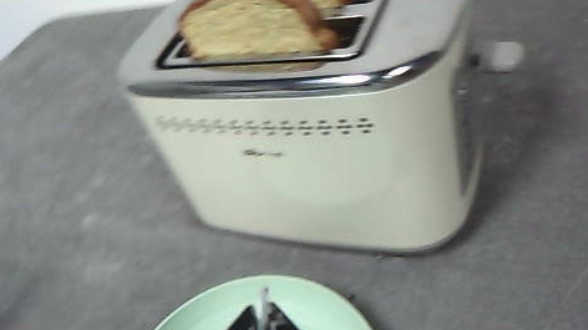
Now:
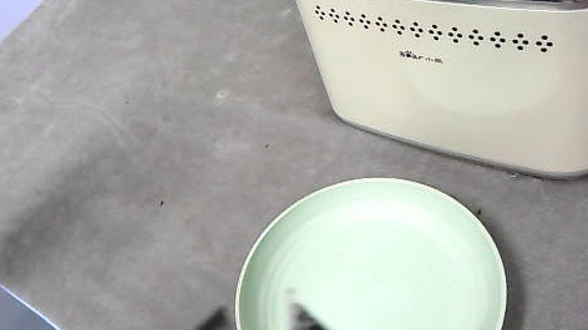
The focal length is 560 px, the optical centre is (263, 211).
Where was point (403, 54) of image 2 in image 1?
[245, 153]
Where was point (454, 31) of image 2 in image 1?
[285, 125]
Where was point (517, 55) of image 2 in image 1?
[345, 139]
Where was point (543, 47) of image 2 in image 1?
[365, 129]
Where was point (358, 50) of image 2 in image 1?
[205, 155]
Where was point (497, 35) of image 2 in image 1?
[323, 123]
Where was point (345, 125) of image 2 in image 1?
[215, 231]
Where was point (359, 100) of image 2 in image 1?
[220, 203]
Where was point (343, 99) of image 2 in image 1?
[205, 205]
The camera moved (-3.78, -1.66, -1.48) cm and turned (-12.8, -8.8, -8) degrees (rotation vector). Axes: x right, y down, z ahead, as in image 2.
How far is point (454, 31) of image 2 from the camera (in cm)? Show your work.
Match in image 1: (285, 125)
Lens distortion: small
Without the rotation = (285, 125) rotated by (12.8, 8.8, 8) degrees = (399, -2)
Shift in x = 399 - 454 = -55 px
Pixels from centre = 399 - 263 = 136 px
Depth = (focal length * move right - pixels from centre * move ahead) / shift = (560 * (-3.78) - 136 * (-1.48)) / (-55) = (-2116.8 - (-201.28)) / (-55) = -1915.52 / (-55) = 34.8 cm
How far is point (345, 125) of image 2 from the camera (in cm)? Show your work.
Match in image 1: (215, 231)
Lens distortion: small
Without the rotation = (215, 231) rotated by (12.8, 8.8, 8) degrees = (308, 104)
Shift in x = 308 - 345 = -37 px
Pixels from centre = 308 - 263 = 45 px
Depth = (focal length * move right - pixels from centre * move ahead) / shift = (560 * (-3.78) - 45 * (-1.48)) / (-37) = (-2116.8 - (-66.6)) / (-37) = -2050.2 / (-37) = 55.4 cm
